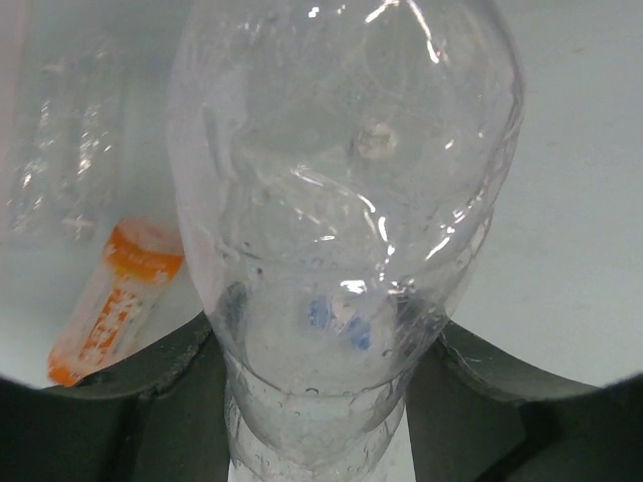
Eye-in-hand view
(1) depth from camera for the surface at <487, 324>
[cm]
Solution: roughly 30.5 cm
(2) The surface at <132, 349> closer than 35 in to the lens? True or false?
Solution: true
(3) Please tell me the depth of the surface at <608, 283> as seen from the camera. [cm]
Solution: roughly 27.5 cm
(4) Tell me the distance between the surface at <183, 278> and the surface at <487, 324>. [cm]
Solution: roughly 28.1 cm
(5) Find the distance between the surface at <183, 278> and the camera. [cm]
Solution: roughly 42.4 cm
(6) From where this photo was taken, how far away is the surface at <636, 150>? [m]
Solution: roughly 0.272 m
